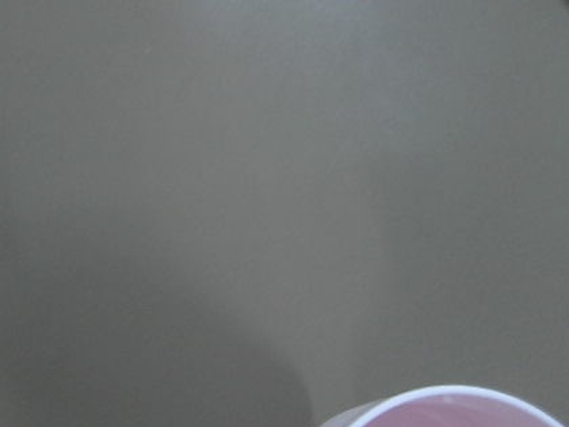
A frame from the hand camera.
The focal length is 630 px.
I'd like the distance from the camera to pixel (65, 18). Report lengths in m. 0.281
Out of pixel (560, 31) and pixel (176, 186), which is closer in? pixel (176, 186)
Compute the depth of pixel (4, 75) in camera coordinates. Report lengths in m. 0.268
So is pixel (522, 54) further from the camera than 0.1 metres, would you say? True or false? true
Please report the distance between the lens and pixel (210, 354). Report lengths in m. 0.259
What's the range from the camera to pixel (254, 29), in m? 0.299
